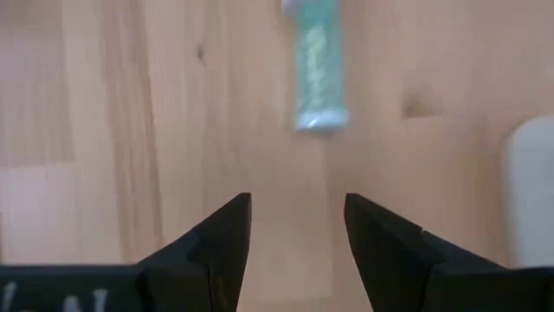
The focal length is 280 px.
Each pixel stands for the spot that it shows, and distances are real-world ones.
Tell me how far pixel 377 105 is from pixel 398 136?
21mm

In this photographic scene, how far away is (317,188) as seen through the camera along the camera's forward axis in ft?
0.514

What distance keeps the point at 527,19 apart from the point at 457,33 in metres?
0.040

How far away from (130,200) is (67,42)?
0.094 metres

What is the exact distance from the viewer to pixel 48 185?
0.510ft

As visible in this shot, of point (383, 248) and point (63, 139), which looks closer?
point (383, 248)

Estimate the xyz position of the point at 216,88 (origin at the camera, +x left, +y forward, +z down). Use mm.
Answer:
(33, 156, -36)

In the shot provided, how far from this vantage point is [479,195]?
157 millimetres

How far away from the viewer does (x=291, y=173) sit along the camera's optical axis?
15.7 centimetres

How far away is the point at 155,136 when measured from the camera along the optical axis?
0.156 m

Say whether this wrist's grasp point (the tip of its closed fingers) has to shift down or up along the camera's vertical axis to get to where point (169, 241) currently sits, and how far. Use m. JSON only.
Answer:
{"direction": "down", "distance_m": 0.030}

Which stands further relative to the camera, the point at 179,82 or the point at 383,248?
the point at 179,82

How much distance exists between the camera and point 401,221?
80 millimetres

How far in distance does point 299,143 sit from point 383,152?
0.153ft

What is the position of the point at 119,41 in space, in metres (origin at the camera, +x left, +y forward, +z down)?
(0.088, 0.156, -0.063)

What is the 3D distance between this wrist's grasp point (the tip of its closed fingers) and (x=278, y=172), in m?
0.049

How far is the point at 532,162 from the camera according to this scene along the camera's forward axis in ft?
0.515

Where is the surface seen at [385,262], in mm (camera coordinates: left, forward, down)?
(-30, 77, 29)

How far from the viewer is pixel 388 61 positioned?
157 mm

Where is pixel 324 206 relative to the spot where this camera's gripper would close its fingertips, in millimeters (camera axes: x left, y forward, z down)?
(-16, 48, 10)

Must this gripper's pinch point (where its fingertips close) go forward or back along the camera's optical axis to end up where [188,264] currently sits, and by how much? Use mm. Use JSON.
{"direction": "back", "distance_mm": 53}

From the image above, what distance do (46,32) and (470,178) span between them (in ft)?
0.823

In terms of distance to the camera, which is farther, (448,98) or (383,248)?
(448,98)

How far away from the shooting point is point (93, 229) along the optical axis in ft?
0.511

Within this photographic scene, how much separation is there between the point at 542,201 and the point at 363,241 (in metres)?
0.139
